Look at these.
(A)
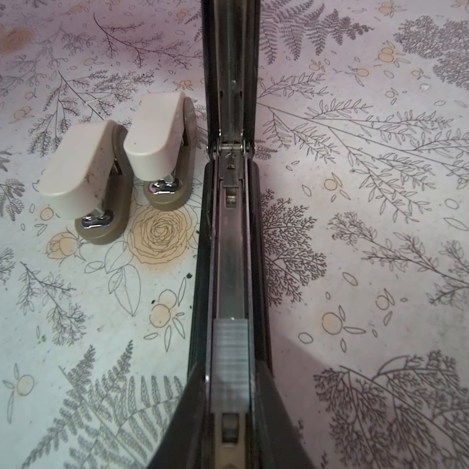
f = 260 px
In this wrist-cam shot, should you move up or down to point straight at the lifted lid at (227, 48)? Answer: Up
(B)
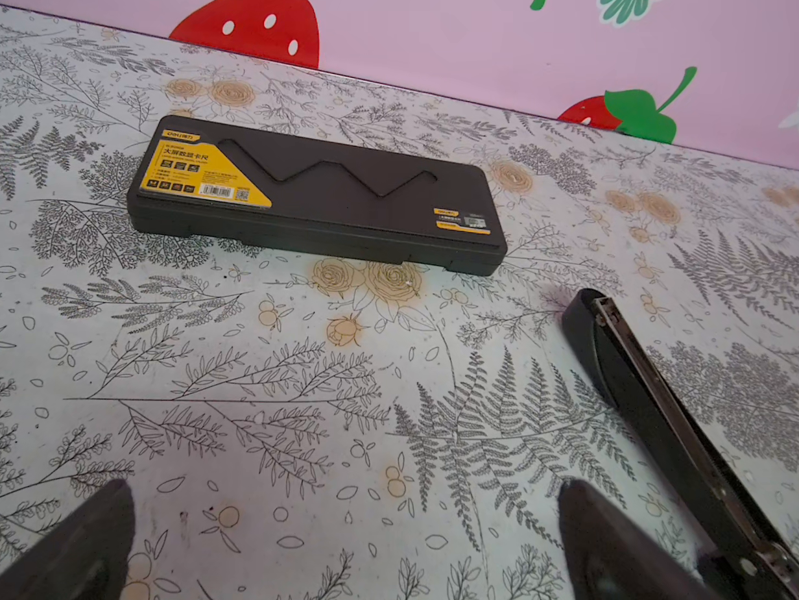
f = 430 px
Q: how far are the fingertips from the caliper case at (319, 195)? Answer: 21.9 centimetres
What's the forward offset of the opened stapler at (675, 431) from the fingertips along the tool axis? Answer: 10.3 centimetres
